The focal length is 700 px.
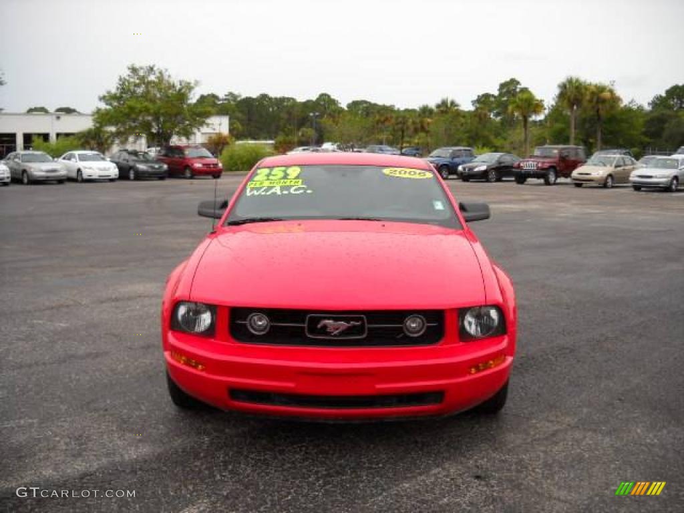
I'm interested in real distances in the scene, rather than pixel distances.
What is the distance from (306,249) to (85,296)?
4.24 meters

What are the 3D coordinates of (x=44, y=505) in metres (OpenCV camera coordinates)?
(-1.24, 1.04, 2.93)

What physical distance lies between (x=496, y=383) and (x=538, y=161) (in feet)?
99.5

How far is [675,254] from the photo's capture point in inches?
424

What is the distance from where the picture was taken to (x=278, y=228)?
4246mm

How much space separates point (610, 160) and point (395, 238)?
1172 inches

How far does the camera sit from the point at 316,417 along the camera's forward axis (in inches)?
126

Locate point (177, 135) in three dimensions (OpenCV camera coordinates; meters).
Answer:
(-10.15, -7.47, 43.22)

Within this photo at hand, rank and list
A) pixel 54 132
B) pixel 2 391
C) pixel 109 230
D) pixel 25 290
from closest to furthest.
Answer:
pixel 2 391, pixel 25 290, pixel 109 230, pixel 54 132

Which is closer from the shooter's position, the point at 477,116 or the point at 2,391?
the point at 2,391

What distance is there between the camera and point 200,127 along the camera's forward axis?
141ft

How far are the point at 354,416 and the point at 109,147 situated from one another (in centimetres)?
4682

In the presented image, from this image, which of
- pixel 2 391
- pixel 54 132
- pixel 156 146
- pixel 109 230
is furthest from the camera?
pixel 54 132

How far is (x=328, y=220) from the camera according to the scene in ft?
14.4

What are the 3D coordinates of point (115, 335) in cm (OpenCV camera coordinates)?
(-183, 64, 566)

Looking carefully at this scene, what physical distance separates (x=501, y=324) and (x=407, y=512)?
108 cm

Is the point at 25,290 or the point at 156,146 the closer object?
the point at 25,290

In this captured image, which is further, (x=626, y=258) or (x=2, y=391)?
(x=626, y=258)

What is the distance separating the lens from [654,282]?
8.27 meters

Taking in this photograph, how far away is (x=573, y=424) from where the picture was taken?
12.8 ft

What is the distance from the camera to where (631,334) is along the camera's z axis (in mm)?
5832

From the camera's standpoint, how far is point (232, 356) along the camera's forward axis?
3.24m

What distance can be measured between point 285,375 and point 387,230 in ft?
4.56
